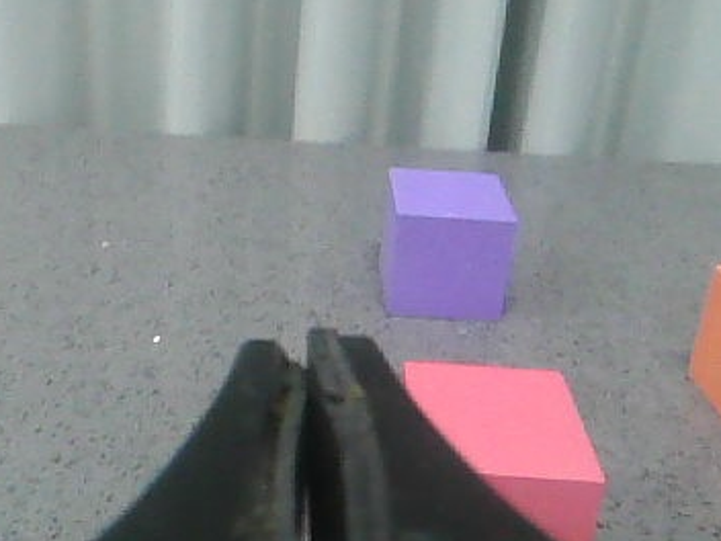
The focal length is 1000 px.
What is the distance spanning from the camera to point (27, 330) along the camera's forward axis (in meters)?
0.488

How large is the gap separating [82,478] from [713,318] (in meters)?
0.293

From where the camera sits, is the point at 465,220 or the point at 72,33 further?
the point at 72,33

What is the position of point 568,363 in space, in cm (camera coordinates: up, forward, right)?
(-4.5, 50.8, 10.2)

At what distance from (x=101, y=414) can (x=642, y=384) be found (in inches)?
10.01

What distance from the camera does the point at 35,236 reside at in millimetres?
571

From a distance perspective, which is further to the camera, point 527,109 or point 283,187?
point 527,109

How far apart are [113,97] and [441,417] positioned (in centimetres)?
48.9

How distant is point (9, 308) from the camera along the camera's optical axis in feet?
1.654

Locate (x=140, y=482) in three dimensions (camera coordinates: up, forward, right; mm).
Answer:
(-83, 403, -87)

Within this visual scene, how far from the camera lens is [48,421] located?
430 millimetres

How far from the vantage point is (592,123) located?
30.69 inches

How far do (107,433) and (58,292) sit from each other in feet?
0.400

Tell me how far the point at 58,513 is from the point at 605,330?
29.3cm

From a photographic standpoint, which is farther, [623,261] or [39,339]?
[623,261]

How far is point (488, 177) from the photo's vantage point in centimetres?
55.4

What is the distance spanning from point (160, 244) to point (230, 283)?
0.059 meters

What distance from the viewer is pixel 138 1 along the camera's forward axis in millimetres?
711

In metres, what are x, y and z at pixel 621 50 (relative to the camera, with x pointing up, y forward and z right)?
(0.166, 0.760, 0.197)

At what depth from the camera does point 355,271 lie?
568 millimetres

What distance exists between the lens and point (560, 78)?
28.98 inches

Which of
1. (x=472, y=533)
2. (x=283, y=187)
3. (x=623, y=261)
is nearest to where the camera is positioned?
(x=472, y=533)

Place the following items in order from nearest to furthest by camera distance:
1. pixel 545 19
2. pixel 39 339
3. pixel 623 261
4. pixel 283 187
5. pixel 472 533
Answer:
pixel 472 533, pixel 39 339, pixel 623 261, pixel 283 187, pixel 545 19
